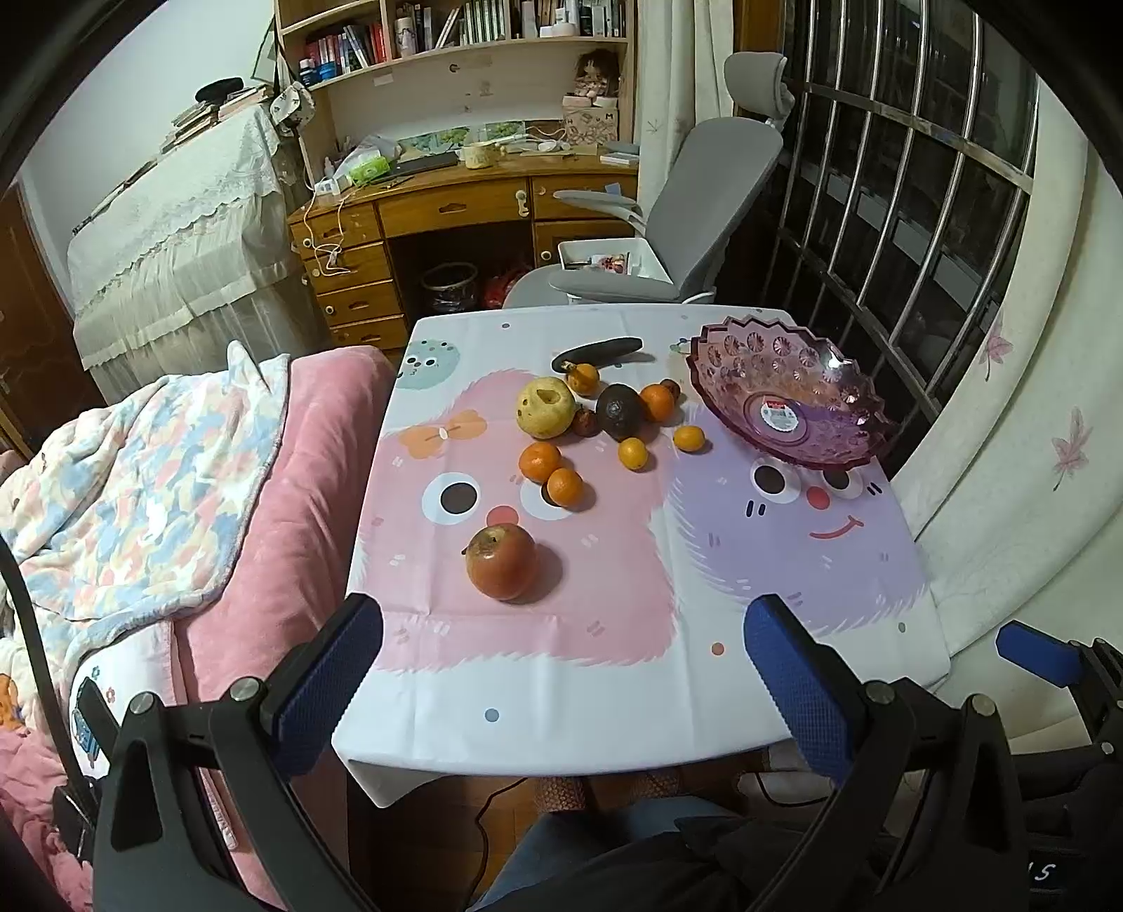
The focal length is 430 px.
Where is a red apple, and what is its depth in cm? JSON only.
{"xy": [500, 555], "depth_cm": 37.3}
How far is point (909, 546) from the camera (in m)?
0.402
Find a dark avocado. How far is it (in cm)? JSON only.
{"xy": [618, 407], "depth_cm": 47.6}
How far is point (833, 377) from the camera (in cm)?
51.5
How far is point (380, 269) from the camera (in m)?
1.283
